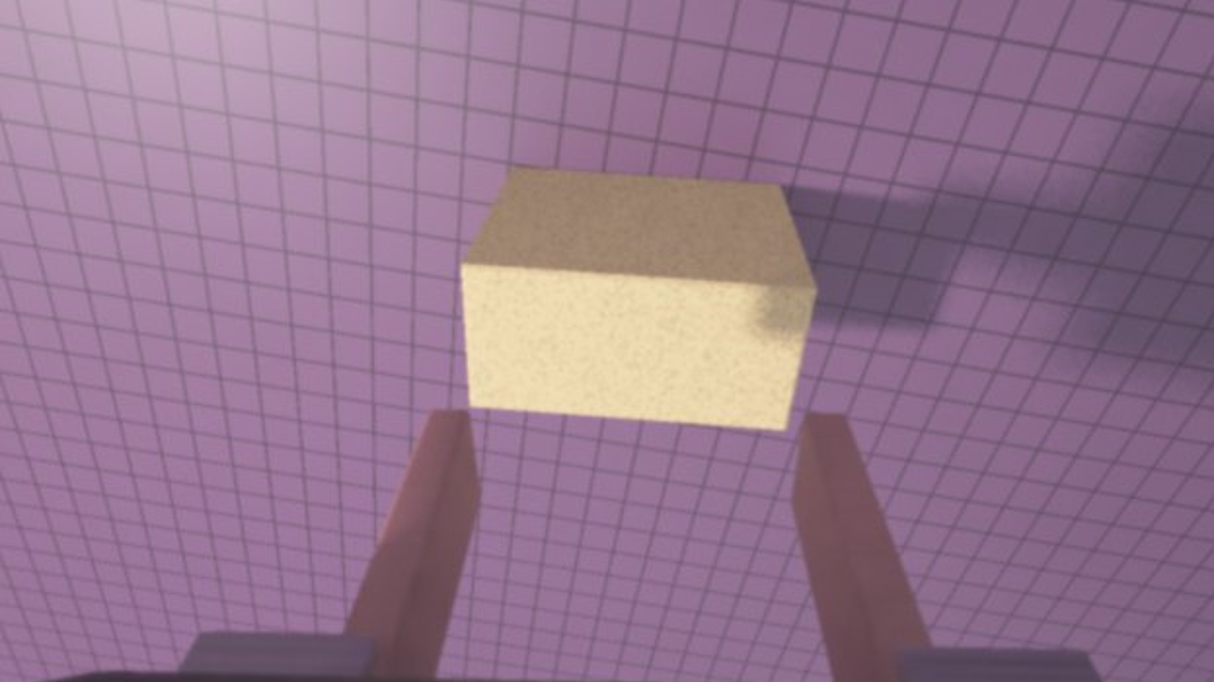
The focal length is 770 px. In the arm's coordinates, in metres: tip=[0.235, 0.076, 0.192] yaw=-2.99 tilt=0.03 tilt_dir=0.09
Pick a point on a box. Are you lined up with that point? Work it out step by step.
Box: at (638, 299)
Spot straight below the gripper: (651, 167)
Gap right in the image ≈ -0.002 m
Gap up in the image ≈ -0.007 m
Image right, in the arm's axes = (cos(yaw), sin(yaw)) = (cos(-2.99), sin(-2.99)) = (-0.989, -0.151)
Image up, in the arm's axes = (-sin(yaw), cos(yaw)) = (0.151, -0.989)
Move = gap right × image right + gap up × image up = -0.002 × (-0.989, -0.151) + (-0.007) × (0.151, -0.989) = (0.001, 0.007) m
New position = tip + move = (0.235, 0.076) + (0.001, 0.007) = (0.236, 0.083) m
Distance to move = √(0.001² + 0.007²) = 0.007 m
Lined up (within 0.02 m)? 0.007 < 0.02, so yes
